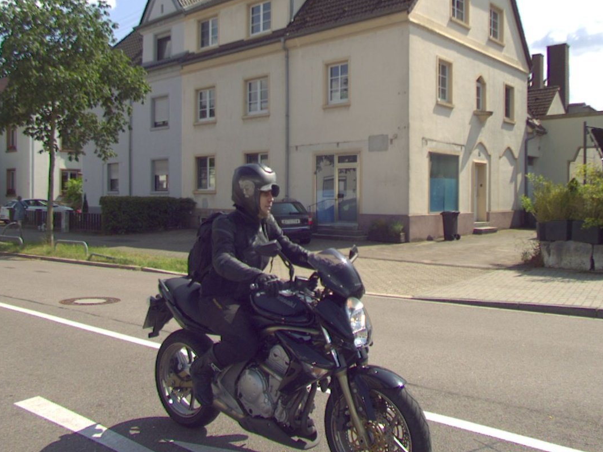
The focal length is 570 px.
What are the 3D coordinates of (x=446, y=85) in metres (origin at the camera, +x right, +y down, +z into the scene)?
(5.20, -4.91, 20.13)

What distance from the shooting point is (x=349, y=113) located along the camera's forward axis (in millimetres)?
19428

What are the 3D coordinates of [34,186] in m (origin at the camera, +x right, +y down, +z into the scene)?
(-17.64, -2.59, 37.03)

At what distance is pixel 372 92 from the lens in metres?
18.7

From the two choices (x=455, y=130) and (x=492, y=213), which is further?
(x=492, y=213)

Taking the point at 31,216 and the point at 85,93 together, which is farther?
the point at 31,216

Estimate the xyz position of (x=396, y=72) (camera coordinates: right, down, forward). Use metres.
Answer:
(3.08, -4.82, 18.11)

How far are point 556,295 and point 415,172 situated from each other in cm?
970

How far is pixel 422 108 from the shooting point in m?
18.5

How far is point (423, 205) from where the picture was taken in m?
18.8

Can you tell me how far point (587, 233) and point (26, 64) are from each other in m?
14.4

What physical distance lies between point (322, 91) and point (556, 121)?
12815 mm

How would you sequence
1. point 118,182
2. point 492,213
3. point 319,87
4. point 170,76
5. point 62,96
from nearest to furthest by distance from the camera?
1. point 62,96
2. point 319,87
3. point 492,213
4. point 170,76
5. point 118,182

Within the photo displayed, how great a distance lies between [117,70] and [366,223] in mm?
9310

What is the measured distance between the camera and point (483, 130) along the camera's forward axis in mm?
22166

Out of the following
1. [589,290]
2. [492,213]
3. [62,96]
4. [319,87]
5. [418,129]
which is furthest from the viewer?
[492,213]

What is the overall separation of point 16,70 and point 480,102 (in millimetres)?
16653

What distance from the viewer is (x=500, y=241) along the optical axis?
1901 centimetres

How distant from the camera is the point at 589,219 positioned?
11.3m

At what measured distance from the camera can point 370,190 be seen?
19.0 m

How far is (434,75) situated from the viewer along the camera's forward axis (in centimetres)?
1908

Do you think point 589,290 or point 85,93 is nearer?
point 589,290

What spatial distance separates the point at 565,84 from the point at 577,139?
1124 centimetres
